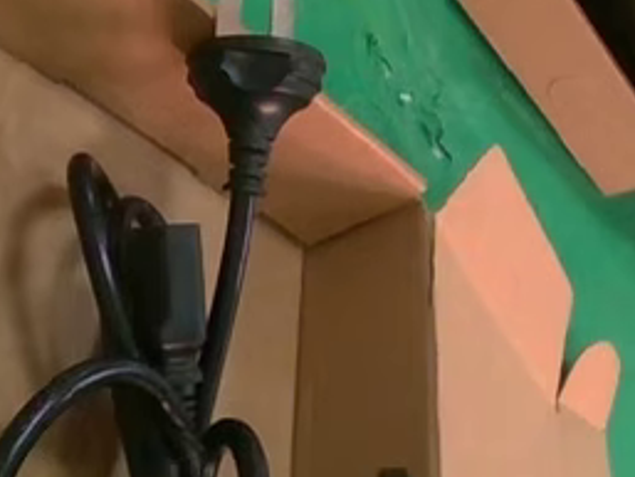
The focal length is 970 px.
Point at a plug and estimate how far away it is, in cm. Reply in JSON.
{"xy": [255, 80], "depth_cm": 25.6}
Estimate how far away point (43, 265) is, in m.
0.263
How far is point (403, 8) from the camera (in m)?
0.496
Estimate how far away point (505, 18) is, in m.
0.542
